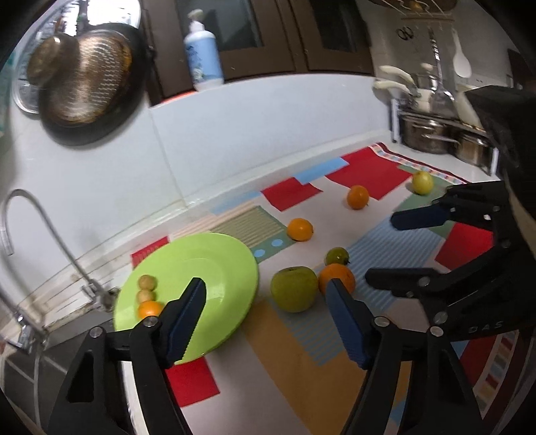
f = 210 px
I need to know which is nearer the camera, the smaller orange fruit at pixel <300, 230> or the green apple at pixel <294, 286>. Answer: The green apple is closer.
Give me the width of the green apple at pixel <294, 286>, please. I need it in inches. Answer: My estimate is 1.8 in.
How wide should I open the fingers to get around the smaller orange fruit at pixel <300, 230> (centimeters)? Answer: Somewhere near 3.8 cm.
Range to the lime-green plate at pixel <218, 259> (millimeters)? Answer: About 287 mm from the camera.
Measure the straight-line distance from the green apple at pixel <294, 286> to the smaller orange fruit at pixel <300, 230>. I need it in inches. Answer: About 4.5 in, straight-line.
